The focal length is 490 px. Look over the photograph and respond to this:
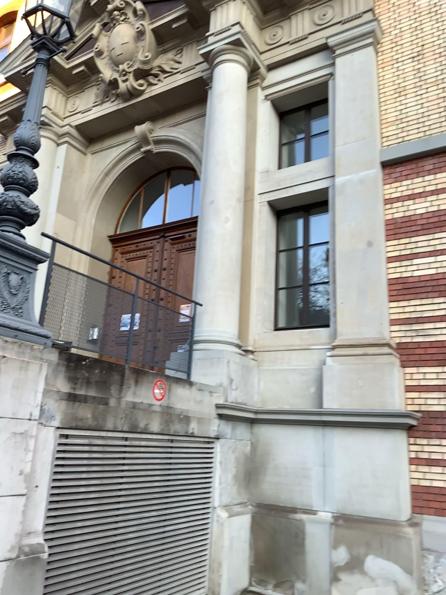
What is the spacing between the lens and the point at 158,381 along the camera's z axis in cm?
453

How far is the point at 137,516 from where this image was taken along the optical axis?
4164 millimetres

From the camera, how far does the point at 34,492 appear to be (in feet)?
10.8

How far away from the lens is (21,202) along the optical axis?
12.5 ft

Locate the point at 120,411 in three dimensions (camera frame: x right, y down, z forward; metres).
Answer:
(-0.85, 1.01, 4.13)

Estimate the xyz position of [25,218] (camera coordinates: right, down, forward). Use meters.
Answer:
(-1.52, -0.56, 3.81)

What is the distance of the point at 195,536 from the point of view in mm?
4832

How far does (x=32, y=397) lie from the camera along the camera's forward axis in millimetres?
3297

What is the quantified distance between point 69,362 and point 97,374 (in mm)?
305

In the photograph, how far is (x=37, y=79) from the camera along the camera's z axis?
13.7 ft

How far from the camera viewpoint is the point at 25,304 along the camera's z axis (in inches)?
143

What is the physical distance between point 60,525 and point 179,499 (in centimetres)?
141

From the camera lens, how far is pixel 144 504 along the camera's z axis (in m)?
4.25

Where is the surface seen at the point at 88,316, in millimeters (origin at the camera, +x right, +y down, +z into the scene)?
(-1244, 232, 4578)
